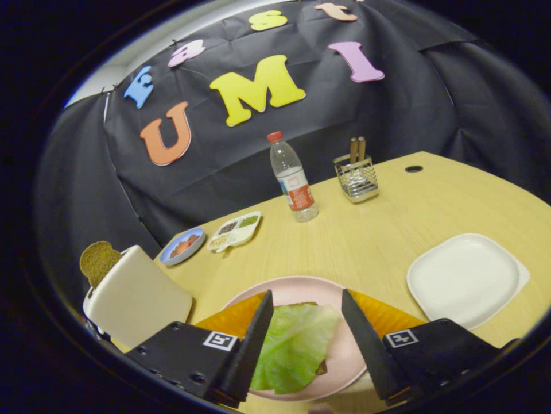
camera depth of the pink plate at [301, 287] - 222 millimetres
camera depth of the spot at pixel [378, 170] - 516 millimetres
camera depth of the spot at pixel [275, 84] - 612 millimetres
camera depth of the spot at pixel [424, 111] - 524 millimetres
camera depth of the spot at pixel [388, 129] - 628 millimetres
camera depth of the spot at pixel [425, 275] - 151 millimetres
